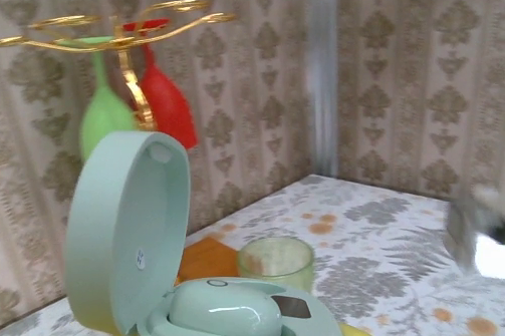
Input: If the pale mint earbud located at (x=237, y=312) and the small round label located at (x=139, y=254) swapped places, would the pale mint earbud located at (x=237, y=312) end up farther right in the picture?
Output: no
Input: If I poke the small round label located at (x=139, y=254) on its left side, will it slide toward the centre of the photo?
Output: yes
